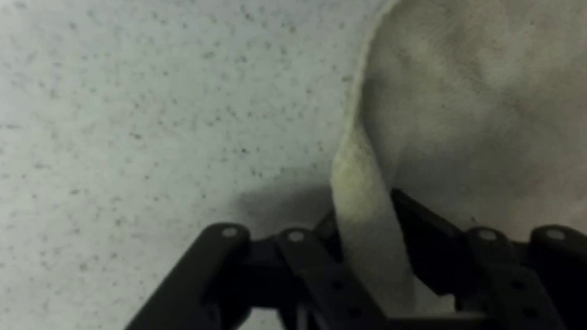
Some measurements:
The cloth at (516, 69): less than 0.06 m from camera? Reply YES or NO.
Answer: NO.
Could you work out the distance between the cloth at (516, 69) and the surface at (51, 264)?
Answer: 0.173 m.
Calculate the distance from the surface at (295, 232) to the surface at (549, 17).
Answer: 0.113 m.
